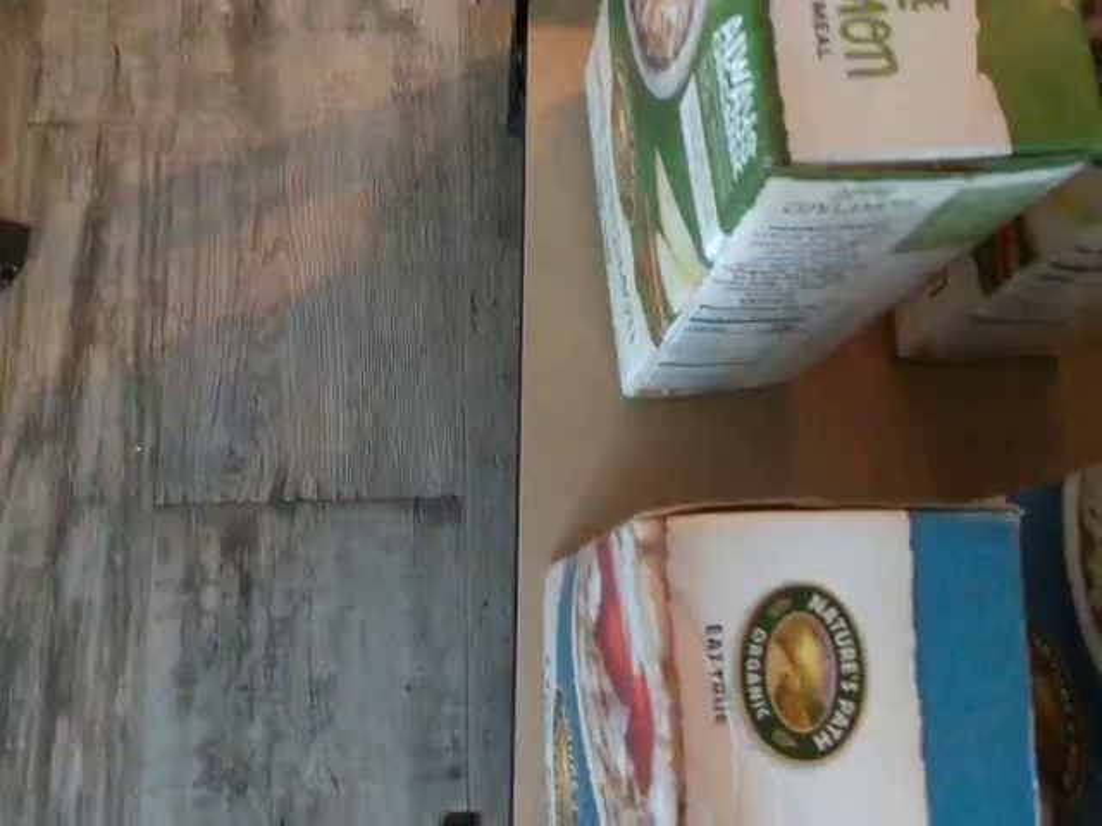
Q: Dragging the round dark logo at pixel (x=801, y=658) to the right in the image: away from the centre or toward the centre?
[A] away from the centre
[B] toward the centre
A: [A]
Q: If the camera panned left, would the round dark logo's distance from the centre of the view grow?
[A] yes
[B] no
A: [A]
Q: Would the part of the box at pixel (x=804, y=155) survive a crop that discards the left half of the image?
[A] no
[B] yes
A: [B]
